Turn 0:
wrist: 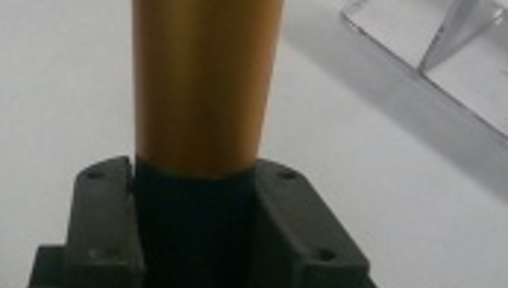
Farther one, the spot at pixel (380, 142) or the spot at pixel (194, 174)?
The spot at pixel (380, 142)
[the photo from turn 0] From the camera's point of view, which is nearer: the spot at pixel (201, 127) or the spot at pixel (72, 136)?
The spot at pixel (201, 127)
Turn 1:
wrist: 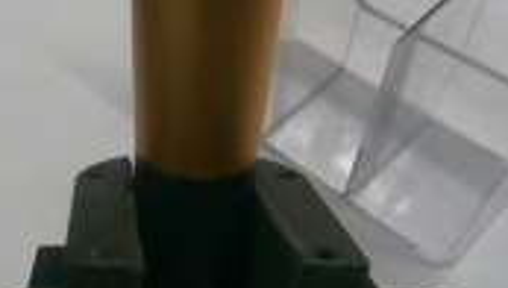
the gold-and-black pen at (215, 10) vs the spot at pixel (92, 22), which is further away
The spot at pixel (92, 22)
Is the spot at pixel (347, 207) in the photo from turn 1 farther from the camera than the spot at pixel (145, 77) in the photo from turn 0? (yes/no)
Yes
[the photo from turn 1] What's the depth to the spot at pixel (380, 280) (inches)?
9.1 inches
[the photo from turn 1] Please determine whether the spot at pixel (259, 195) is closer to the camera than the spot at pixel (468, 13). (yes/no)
Yes
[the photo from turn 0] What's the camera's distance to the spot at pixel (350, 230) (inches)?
8.9 inches
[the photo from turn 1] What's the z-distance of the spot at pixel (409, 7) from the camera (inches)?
10.2 inches
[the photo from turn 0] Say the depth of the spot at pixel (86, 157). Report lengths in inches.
9.0 inches
